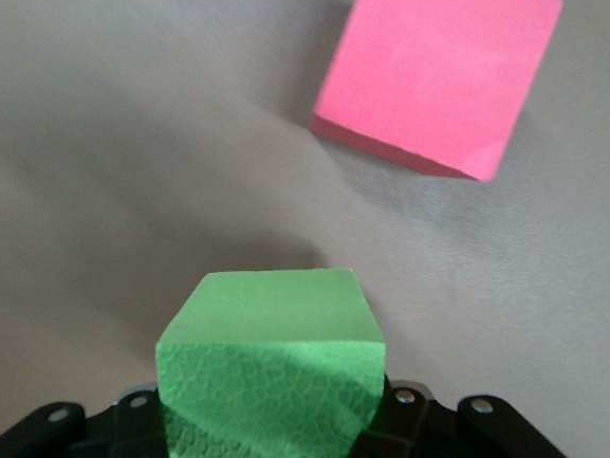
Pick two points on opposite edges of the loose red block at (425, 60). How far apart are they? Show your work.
Physical span ≈ 6.0 cm
Edge pixels: (345, 29), (525, 99)
Apparent span = √((525 - 345)² + (99 - 29)²) = 193 px
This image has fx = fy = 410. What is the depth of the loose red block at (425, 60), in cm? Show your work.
Depth = focal length · physical span / apparent span = 410 · 6.0 / 193 = 12.7 cm
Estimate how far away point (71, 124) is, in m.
0.183
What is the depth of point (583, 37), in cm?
18.4
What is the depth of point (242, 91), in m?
0.183
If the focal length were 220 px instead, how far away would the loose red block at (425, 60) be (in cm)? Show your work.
Depth = focal length · physical span / apparent span = 220 · 6.0 / 193 = 6.8 cm
